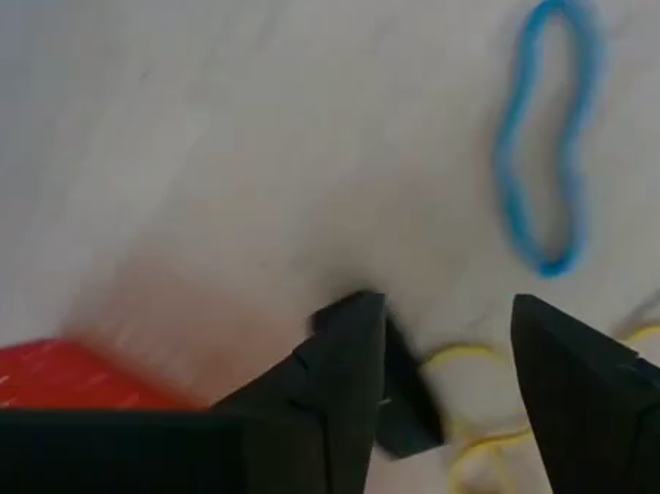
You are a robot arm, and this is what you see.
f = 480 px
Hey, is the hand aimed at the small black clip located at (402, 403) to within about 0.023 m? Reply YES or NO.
NO
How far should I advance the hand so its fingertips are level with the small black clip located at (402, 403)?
roughly 0.028 m
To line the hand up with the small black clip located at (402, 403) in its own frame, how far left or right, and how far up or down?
left by 0.010 m / down by 0.048 m
